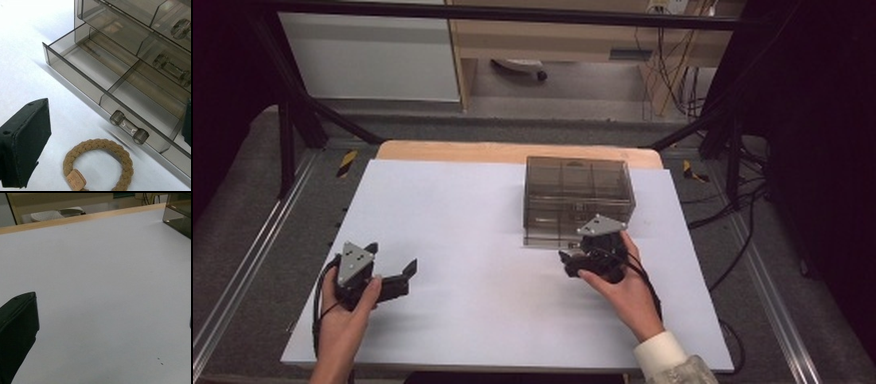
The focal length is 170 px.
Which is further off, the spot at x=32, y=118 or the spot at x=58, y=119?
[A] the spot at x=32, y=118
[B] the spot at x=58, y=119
[B] the spot at x=58, y=119
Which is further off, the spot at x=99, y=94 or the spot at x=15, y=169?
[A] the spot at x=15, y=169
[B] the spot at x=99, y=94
[B] the spot at x=99, y=94
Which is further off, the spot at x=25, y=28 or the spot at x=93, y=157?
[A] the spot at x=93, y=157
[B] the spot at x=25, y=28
[B] the spot at x=25, y=28
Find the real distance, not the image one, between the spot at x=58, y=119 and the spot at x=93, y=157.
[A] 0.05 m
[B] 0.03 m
[A] 0.05 m
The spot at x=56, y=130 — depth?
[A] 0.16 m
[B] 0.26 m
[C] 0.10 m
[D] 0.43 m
[A] 0.16 m
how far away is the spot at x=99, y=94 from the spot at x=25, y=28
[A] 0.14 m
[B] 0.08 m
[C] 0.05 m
[A] 0.14 m
